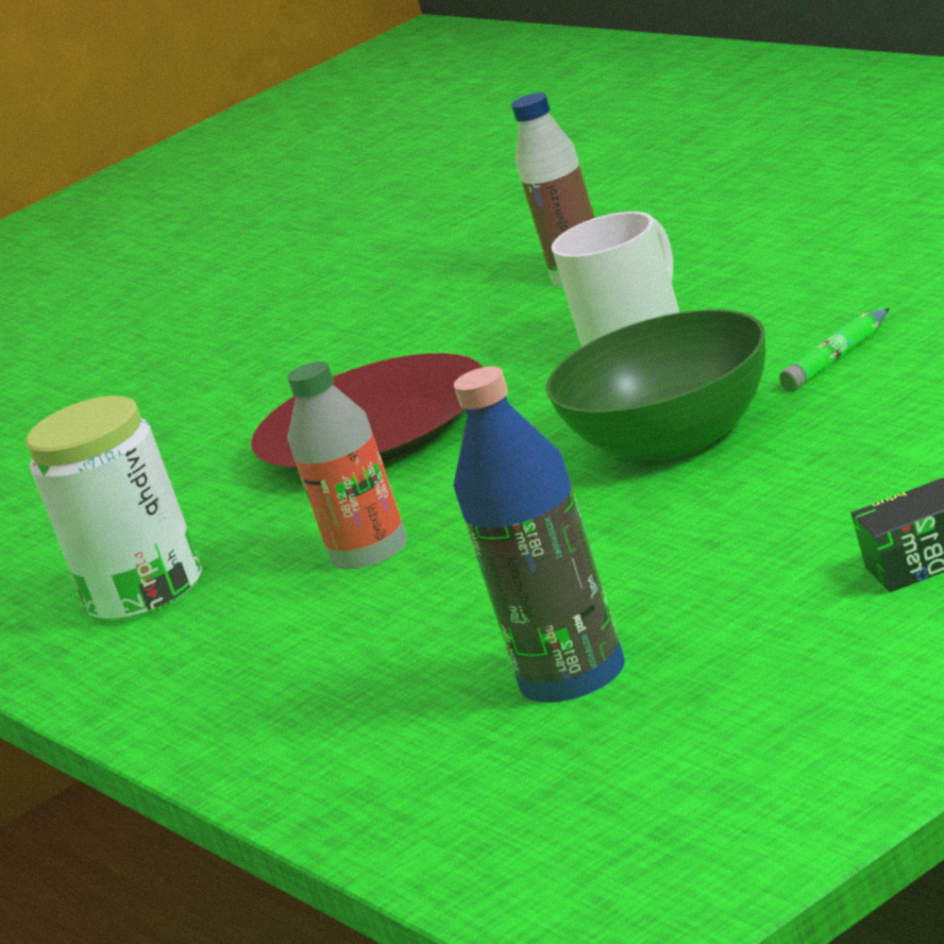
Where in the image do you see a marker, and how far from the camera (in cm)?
(832, 349), 217.5 cm

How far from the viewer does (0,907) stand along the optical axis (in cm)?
313.7

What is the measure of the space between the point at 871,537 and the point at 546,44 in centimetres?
143.7

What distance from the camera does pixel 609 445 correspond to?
6.862ft

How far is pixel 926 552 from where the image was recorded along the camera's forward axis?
183.5cm

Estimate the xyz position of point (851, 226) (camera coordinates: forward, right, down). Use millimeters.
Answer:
(2426, 307, -199)

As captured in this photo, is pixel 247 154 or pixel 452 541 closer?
pixel 452 541

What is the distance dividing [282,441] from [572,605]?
56.5cm

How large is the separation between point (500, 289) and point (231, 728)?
0.701 meters

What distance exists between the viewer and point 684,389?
2186 millimetres

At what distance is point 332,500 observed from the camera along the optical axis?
2.082 metres

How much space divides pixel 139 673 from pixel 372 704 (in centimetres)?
21.9

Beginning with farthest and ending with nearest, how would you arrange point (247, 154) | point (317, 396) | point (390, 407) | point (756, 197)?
1. point (247, 154)
2. point (756, 197)
3. point (390, 407)
4. point (317, 396)

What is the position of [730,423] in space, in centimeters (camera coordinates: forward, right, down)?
(209.3, 18.1, -3.4)

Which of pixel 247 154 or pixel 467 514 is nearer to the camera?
pixel 467 514

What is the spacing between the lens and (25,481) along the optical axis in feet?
8.037

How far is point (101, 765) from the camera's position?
6.385 ft

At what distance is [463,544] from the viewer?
2.088 metres
